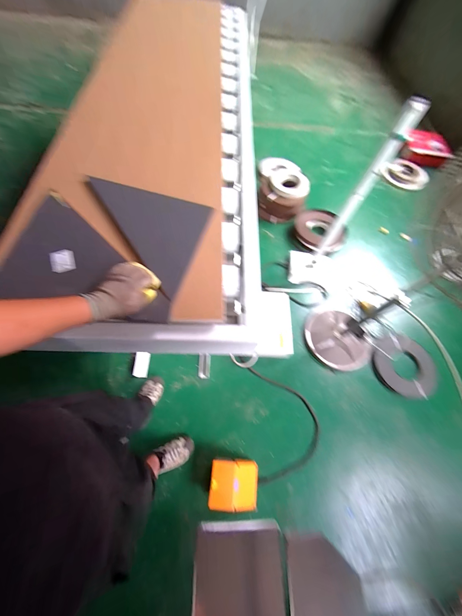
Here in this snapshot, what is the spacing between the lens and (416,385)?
4.643 ft

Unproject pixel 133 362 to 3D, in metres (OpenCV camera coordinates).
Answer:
(-0.568, 0.318, 1.330)

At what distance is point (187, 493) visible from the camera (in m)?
1.185

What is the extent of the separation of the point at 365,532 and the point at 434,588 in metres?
0.274

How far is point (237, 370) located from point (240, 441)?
0.382 m

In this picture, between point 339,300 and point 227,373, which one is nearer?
point 227,373

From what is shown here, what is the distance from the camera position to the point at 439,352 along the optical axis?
143.2cm

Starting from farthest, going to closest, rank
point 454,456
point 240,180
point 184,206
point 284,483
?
1. point 454,456
2. point 284,483
3. point 240,180
4. point 184,206

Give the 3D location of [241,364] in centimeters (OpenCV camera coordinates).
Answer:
(6.2, 34.6, 138.8)

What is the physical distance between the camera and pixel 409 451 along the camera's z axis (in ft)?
4.141

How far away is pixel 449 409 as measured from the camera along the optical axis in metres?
1.320

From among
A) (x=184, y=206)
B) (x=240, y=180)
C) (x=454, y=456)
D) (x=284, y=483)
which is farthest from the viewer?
(x=454, y=456)

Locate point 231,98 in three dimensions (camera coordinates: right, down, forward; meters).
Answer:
(0.001, -0.964, 1.049)

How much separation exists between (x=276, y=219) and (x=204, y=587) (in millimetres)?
2044

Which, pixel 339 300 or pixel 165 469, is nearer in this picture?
pixel 165 469

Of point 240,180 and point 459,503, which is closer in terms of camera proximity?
point 240,180

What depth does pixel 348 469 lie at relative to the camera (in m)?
1.174

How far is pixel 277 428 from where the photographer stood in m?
1.294

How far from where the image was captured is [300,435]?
1.271m

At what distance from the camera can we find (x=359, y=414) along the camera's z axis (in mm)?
1329

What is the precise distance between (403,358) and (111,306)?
1746 mm

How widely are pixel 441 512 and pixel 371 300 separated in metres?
1.173

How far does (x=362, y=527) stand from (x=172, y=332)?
1415 millimetres
